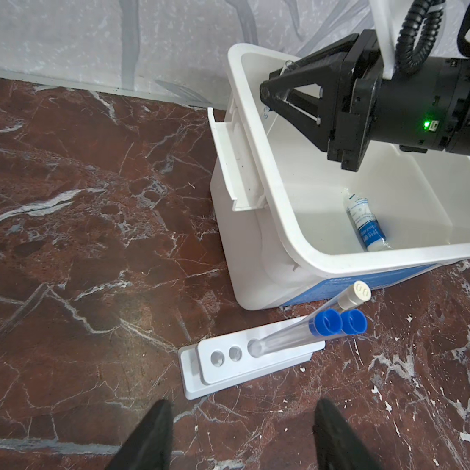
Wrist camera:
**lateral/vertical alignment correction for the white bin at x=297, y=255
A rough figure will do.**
Right 38 mm, up 0 mm

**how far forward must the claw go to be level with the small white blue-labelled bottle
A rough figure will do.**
384 mm

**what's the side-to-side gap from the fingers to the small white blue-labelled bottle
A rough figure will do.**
Right 202 mm

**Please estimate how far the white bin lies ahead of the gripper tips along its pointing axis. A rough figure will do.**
110 mm

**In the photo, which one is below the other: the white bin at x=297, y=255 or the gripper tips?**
The gripper tips

